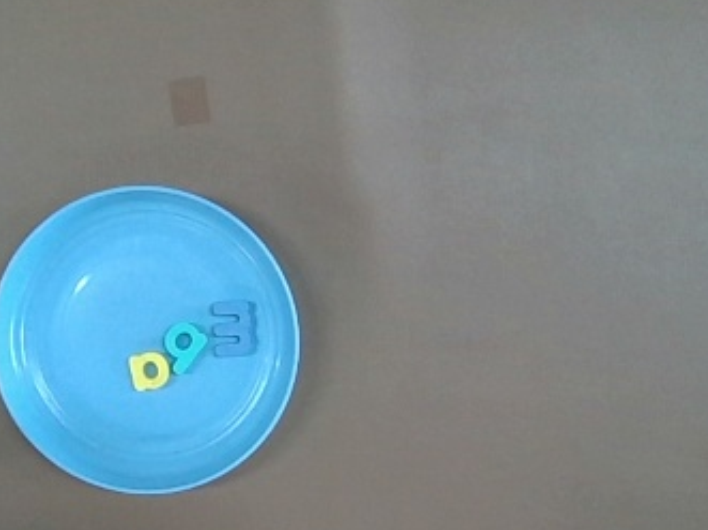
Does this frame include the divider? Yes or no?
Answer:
No.
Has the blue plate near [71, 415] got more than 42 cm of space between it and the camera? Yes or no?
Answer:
Yes.
